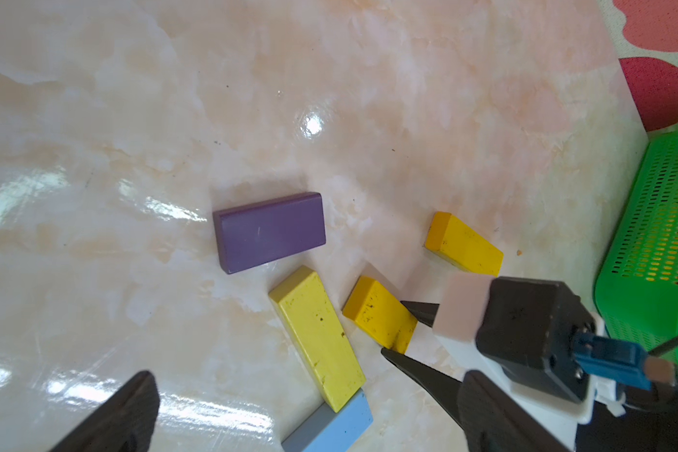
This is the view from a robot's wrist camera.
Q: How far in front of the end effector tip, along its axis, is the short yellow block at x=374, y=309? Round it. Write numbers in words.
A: ten centimetres
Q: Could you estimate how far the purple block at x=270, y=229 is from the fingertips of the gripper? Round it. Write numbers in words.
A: nine centimetres
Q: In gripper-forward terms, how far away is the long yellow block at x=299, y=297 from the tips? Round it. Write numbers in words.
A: eight centimetres
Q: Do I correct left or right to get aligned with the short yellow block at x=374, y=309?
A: right
